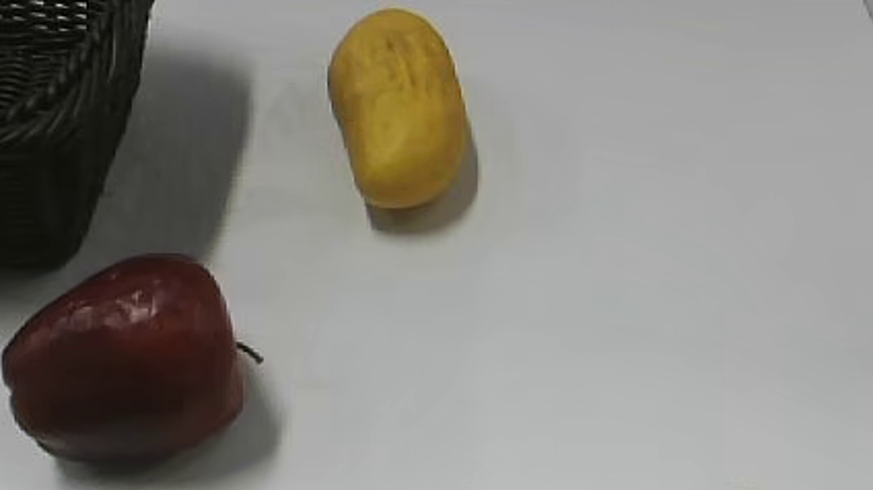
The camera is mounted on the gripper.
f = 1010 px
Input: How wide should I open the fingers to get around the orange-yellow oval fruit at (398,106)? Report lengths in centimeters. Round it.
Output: That'd be about 6 cm.
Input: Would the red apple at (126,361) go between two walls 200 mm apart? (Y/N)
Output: Y.
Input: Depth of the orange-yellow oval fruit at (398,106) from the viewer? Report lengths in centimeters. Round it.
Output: Depth: 44 cm.
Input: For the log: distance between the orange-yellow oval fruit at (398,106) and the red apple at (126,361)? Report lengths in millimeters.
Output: Around 176 mm, point to point.
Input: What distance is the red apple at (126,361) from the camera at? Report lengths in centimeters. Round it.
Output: It's about 33 cm away.
